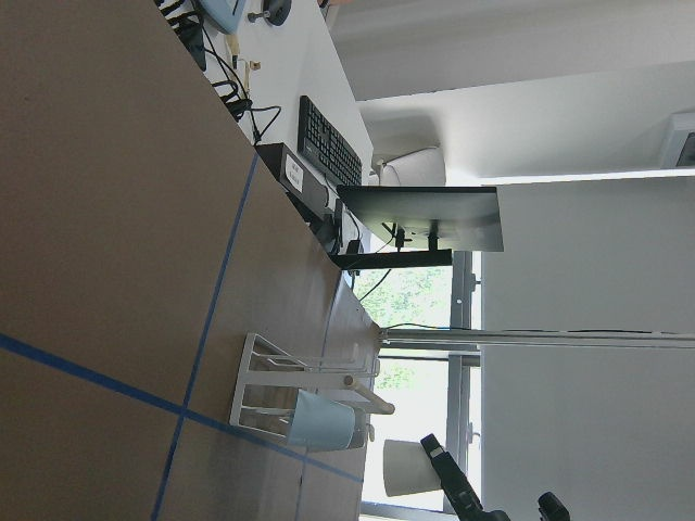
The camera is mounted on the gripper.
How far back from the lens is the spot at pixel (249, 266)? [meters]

roughly 0.75 m

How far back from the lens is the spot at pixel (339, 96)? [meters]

roughly 1.46 m

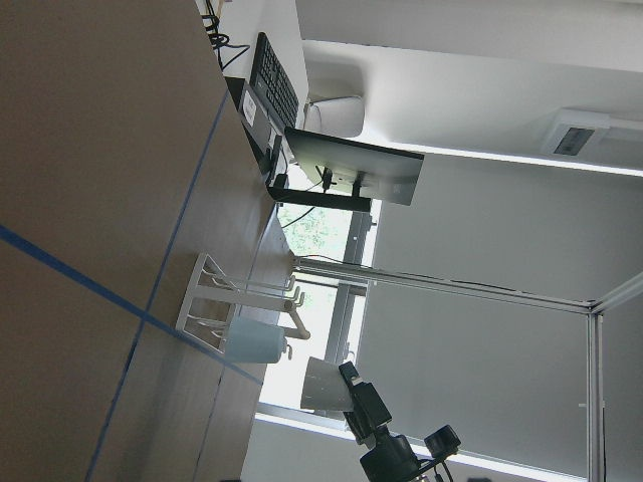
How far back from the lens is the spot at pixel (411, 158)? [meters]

roughly 1.01 m

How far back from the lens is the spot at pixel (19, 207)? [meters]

roughly 0.39 m

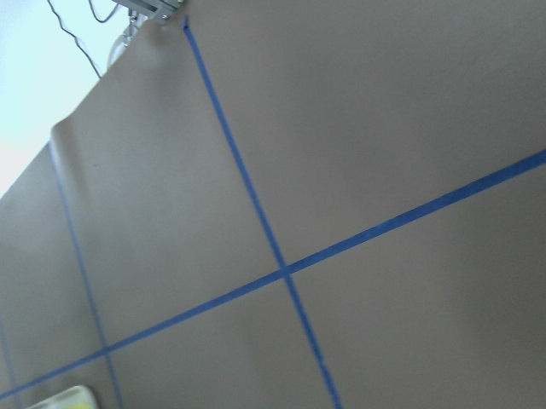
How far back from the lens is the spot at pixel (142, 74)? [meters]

roughly 0.58 m

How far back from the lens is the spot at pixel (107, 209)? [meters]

roughly 0.64 m

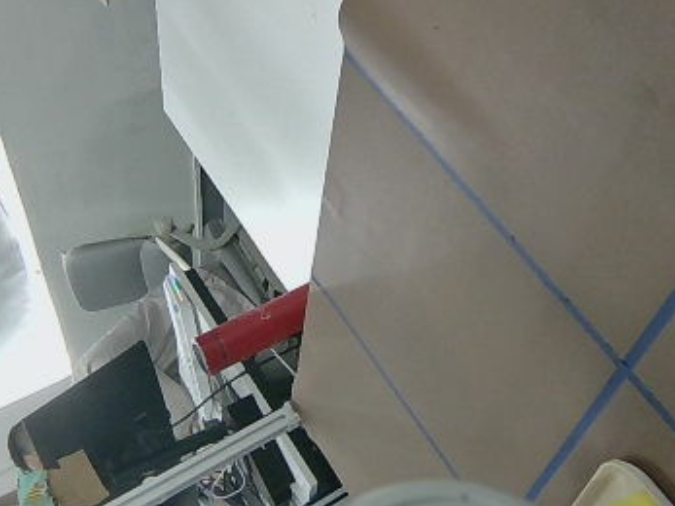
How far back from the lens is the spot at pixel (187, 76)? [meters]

roughly 1.62 m

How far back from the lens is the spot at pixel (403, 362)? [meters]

roughly 1.05 m

